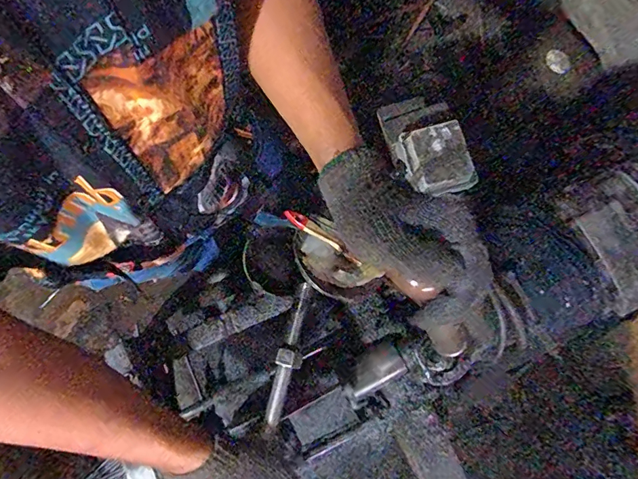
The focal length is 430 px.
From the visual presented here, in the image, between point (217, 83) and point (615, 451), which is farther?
point (615, 451)

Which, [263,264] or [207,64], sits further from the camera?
[263,264]

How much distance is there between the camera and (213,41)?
0.296m

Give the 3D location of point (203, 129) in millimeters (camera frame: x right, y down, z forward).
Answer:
(-93, -88, 337)

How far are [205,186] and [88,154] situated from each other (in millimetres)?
206

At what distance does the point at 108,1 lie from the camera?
0.193 m

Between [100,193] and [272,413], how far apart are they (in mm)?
295

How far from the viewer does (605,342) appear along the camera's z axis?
54.61 inches

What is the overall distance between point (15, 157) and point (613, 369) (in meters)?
1.639

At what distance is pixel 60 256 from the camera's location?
0.321 meters

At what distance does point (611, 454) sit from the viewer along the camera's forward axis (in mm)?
1352

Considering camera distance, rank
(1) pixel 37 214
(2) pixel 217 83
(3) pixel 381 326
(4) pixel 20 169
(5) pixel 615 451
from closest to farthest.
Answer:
(4) pixel 20 169, (1) pixel 37 214, (2) pixel 217 83, (3) pixel 381 326, (5) pixel 615 451

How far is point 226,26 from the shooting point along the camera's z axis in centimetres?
30.0

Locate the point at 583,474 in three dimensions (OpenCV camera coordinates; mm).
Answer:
(798, 715, 1363)

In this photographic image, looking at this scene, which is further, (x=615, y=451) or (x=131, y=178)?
(x=615, y=451)

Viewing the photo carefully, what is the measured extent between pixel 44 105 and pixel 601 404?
1659 millimetres

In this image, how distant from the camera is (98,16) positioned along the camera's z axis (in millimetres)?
195

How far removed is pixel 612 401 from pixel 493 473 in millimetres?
424

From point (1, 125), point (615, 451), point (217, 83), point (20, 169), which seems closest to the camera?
point (1, 125)

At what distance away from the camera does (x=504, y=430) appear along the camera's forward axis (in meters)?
1.433

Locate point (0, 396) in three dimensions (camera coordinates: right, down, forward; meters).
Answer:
(-0.226, 0.111, 0.287)

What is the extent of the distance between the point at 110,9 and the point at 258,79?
18.2cm

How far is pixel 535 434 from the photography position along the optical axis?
4.691 feet
